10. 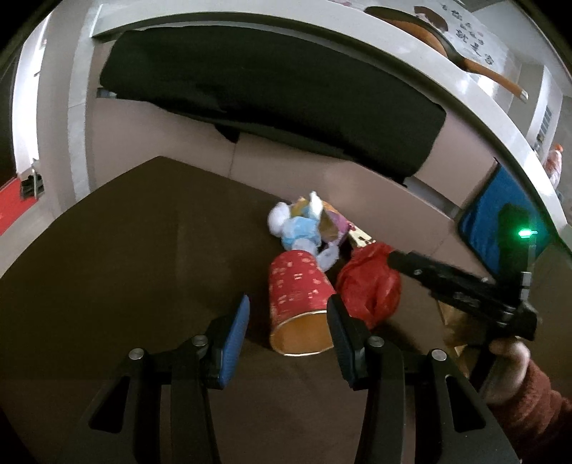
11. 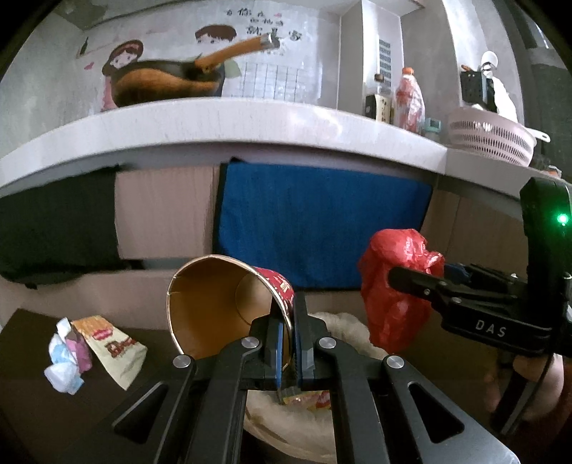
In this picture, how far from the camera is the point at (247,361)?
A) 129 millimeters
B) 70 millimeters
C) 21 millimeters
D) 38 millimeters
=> B
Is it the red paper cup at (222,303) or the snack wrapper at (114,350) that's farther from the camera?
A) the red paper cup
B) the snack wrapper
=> B
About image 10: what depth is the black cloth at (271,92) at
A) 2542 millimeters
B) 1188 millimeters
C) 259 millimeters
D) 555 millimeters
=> C
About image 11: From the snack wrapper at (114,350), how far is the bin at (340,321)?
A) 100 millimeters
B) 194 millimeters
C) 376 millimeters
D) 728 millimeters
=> C
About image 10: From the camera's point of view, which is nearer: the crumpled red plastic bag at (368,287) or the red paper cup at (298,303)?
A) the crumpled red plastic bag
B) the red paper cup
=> B
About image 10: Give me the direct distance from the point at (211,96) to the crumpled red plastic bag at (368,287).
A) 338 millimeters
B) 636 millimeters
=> A
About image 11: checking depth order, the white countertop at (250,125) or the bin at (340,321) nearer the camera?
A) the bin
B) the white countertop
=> B
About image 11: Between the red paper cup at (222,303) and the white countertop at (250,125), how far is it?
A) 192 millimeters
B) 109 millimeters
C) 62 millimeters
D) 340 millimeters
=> A
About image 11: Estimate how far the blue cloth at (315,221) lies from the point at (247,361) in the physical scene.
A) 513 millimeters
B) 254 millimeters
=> B
